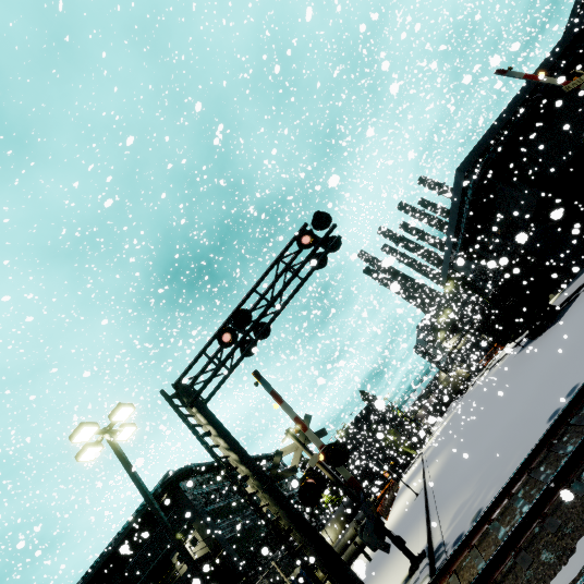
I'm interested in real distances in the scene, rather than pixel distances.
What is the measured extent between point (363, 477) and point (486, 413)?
4829cm

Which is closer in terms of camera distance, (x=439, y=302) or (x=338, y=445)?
(x=338, y=445)

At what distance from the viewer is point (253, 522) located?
102 feet

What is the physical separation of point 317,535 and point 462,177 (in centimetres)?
2590

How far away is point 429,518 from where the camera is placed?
13636 millimetres

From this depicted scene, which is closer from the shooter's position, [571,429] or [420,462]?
[571,429]

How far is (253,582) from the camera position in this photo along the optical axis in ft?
78.6

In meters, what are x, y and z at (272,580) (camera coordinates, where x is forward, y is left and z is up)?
(25.96, 1.49, -22.32)

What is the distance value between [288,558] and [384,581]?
22.9 meters

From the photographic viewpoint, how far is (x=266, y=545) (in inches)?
1154

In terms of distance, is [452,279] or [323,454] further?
[452,279]

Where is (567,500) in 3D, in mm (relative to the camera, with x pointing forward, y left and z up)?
(5041, -4014, -3056)

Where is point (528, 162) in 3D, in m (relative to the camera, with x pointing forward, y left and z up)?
(25.79, -16.96, 9.20)

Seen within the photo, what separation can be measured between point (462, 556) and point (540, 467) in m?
2.42

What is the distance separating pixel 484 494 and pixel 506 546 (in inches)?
202

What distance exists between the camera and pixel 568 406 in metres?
7.40

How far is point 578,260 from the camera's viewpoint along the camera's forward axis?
2771 cm

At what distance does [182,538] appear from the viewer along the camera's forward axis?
2411 cm

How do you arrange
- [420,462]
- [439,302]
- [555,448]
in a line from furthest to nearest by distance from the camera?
[439,302] > [420,462] > [555,448]

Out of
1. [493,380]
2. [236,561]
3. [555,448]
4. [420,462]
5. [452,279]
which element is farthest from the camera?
[452,279]

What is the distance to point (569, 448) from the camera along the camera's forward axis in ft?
21.3

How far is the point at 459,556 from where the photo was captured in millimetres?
7039

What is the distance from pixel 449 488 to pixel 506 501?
9049 millimetres
